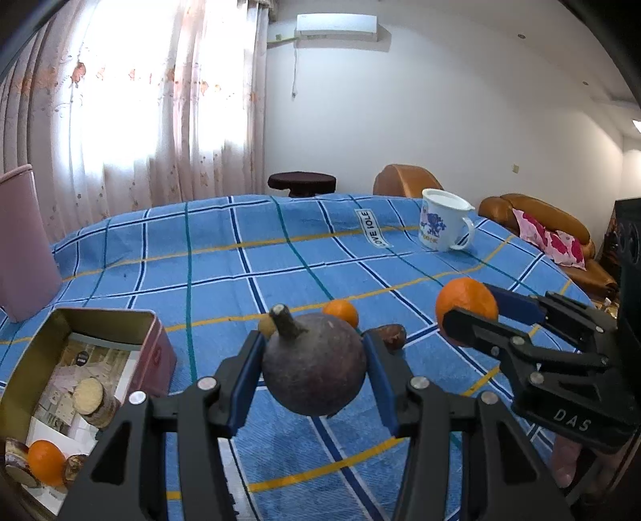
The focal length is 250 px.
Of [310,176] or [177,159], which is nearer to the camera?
[177,159]

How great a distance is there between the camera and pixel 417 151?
2.091 metres

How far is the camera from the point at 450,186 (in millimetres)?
2181

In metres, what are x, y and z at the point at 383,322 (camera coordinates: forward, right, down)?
(0.239, 0.071, 0.049)

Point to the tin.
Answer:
(84, 332)

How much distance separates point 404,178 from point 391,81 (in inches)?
56.34

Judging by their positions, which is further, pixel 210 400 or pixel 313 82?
pixel 313 82

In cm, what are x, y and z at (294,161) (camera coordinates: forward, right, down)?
(235.2, -19.7, -116.7)

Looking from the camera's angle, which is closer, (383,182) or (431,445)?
(431,445)

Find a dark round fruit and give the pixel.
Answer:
[314,364]

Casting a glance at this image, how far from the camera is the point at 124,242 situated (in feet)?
1.014

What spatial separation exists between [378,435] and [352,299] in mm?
156

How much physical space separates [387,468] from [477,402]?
9.6 centimetres

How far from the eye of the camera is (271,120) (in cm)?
215.0

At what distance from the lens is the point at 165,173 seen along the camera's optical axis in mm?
1092

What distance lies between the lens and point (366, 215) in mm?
434

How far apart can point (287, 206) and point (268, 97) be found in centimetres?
238.8

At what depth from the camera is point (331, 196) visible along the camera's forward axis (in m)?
0.449

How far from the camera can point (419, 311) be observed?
0.825 ft
